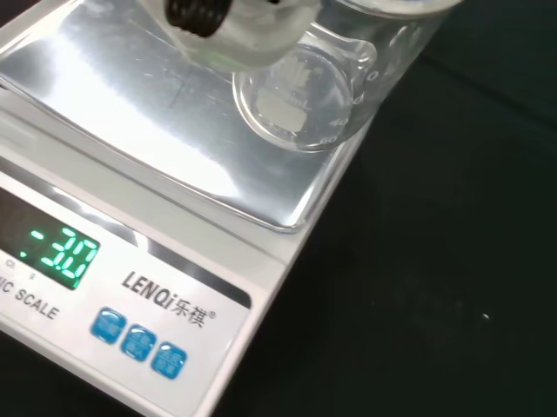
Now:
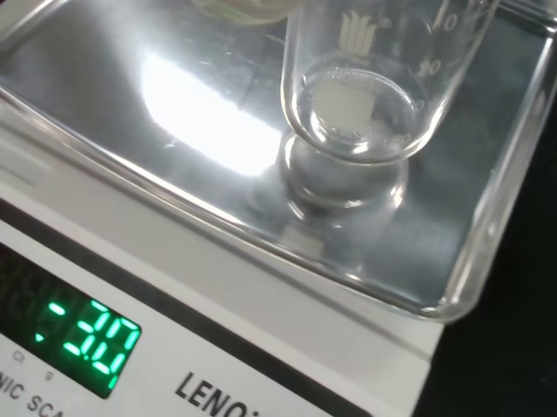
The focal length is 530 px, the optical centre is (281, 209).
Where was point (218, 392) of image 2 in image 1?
[151, 283]
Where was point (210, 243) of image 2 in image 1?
[148, 192]
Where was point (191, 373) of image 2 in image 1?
[134, 272]
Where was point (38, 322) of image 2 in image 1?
[23, 244]
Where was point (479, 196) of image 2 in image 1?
[321, 168]
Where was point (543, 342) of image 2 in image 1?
[373, 278]
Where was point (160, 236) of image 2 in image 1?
[114, 186]
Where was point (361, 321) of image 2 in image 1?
[245, 241]
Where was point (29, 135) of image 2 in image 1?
[20, 116]
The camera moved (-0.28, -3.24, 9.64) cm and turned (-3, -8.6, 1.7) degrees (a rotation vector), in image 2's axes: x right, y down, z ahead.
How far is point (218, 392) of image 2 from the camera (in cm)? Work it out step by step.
Same point in image 1: (151, 283)
Lens distortion: small
Without the rotation = (151, 283) rotated by (3, 8.6, -1.7) degrees = (235, 256)
Disparity in y = 256 − 392 = -136 px
Pixels from centre = 256 − 209 = 47 px
Depth = (focal length × move down − pixels from centre × move ahead) ÷ disparity = (530 × (-3.24) − 47 × 9.64) ÷ (-136) = (-1717.2 − 453.08) ÷ (-136) = -2170.28 ÷ (-136) = 16.0 cm
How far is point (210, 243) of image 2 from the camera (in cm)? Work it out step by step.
Same point in image 1: (148, 192)
Lens distortion: small
Without the rotation = (148, 192) rotated by (3, 8.6, -1.7) degrees = (229, 168)
Disparity in y = 168 − 243 = -75 px
Pixels from centre = 168 − 209 = -41 px
Depth = (focal length × move down − pixels from centre × move ahead) ÷ disparity = (530 × (-3.24) − (-41) × 9.64) ÷ (-75) = (-1717.2 − (-395.24)) ÷ (-75) = -1321.96 ÷ (-75) = 17.6 cm
